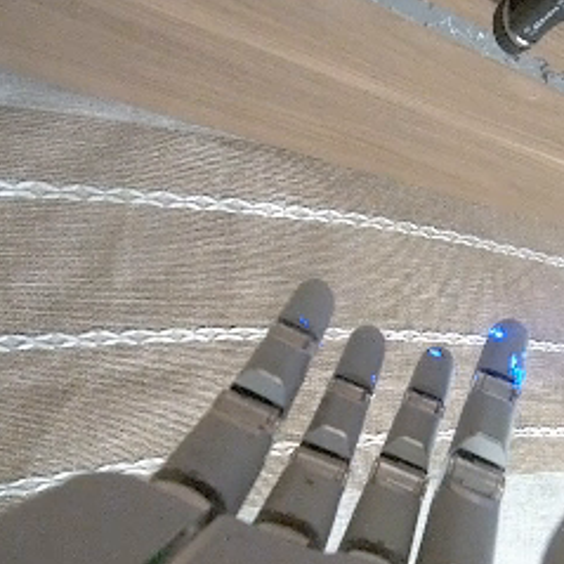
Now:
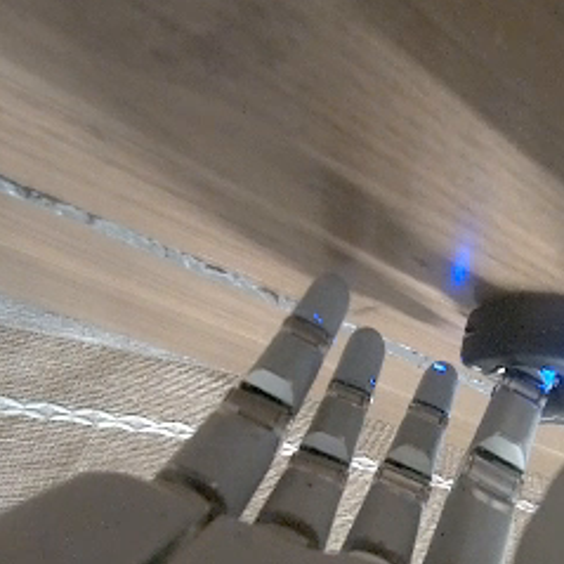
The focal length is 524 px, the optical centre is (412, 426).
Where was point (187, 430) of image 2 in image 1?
[212, 202]
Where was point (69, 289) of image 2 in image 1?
[77, 23]
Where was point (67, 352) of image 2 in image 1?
[84, 130]
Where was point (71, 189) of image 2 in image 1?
out of view
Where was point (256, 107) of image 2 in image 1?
out of view
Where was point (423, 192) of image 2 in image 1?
out of view
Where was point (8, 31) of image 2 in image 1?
out of view
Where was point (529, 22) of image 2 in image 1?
out of view
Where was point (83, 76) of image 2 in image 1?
out of view
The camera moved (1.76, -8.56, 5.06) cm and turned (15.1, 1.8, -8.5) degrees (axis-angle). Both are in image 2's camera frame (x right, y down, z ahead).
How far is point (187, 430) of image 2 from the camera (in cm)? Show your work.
Match in image 1: (212, 202)
Lens distortion: small, but non-square pixels can throw off triangulation
Estimated depth ≈ 44.2 cm
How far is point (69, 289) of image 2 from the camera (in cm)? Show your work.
Match in image 1: (77, 23)
Lens distortion: small, but non-square pixels can throw off triangulation
Estimated depth ≈ 29.8 cm
